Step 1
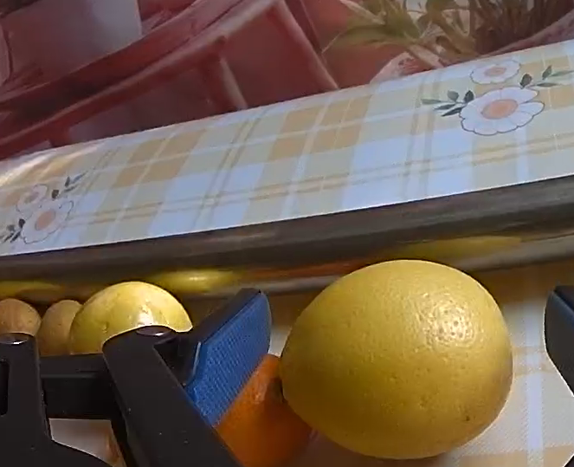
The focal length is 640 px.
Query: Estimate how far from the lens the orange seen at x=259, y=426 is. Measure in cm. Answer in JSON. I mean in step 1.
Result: {"value_cm": 17.7}
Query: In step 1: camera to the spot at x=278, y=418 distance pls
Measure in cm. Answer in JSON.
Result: {"value_cm": 17.9}
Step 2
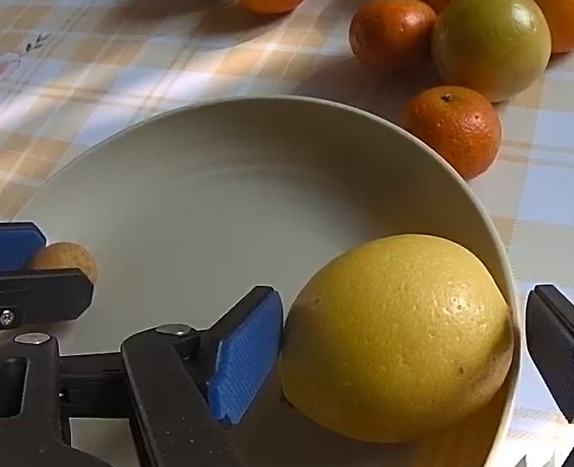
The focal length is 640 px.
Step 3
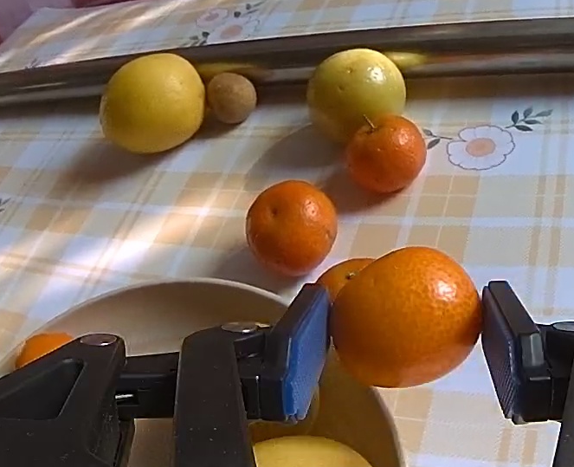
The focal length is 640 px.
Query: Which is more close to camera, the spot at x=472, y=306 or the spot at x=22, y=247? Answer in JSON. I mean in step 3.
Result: {"value": "spot at x=472, y=306"}
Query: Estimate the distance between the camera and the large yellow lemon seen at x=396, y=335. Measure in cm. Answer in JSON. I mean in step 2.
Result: {"value_cm": 12.9}
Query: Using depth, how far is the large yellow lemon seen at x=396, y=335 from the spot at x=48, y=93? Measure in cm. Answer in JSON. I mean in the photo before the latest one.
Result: {"value_cm": 27.7}
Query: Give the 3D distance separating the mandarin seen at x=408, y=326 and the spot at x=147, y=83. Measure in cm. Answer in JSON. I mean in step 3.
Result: {"value_cm": 25.0}
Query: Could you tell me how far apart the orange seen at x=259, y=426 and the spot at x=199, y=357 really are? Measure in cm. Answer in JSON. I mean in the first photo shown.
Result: {"value_cm": 7.7}
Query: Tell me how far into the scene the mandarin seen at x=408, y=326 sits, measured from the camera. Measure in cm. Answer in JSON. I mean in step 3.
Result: {"value_cm": 13.0}
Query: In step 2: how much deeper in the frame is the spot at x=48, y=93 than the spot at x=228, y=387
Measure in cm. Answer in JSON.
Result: {"value_cm": 23.2}
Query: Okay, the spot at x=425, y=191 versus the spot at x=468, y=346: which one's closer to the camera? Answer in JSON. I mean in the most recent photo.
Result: {"value": "spot at x=468, y=346"}
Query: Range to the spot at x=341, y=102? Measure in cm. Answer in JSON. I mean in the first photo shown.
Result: {"value_cm": 34.0}
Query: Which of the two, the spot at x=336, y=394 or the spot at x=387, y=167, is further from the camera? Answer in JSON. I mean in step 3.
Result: {"value": "spot at x=387, y=167"}
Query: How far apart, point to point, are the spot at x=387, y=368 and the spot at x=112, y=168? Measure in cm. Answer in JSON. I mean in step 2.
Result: {"value_cm": 16.5}
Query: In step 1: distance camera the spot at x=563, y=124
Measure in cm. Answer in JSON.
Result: {"value_cm": 25.5}
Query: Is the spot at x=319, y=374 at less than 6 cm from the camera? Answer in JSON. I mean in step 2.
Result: {"value": false}
